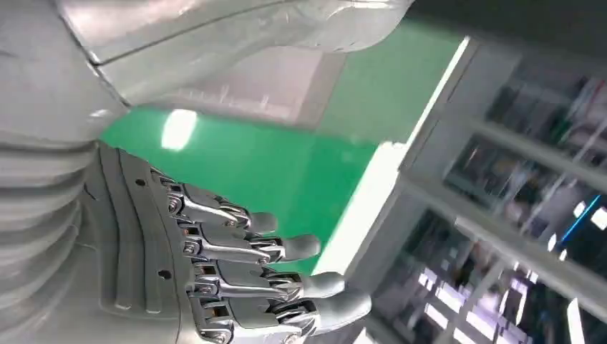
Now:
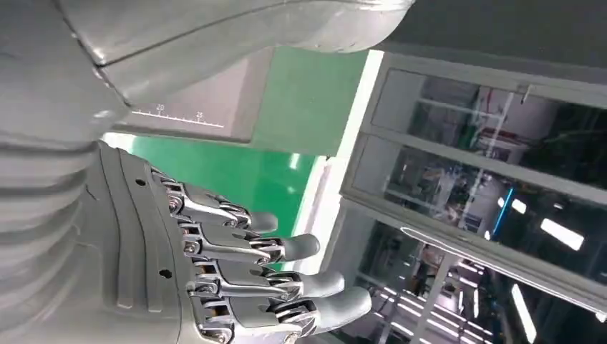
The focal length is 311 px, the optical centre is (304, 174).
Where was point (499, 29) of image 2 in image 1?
out of view
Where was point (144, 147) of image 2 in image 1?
[206, 126]
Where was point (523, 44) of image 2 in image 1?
out of view
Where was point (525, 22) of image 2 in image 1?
out of view
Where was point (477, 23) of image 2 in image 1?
out of view
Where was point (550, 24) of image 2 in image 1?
out of view
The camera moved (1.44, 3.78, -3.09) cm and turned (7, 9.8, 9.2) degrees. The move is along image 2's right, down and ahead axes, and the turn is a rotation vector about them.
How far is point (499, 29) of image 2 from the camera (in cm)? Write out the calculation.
In image 1: out of view, so can't triangulate
Depth by eye ≈ 25.0 cm
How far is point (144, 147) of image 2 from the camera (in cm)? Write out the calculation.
In image 1: (206, 126)
Lens distortion: small
Without the rotation = (206, 126) rotated by (-7, -9.8, -9.2) degrees = (141, 184)
Parallax in y = 184 - 147 = 37 px
Pixels from centre = 184 - 174 = 10 px
Depth = (focal length * move down - pixels from centre * move ahead) / parallax = (311 * 3.78 - 10 * (-3.09)) / 37 = (1175.58 - (-30.9)) / 37 = 1206.48 / 37 = 32.6 cm
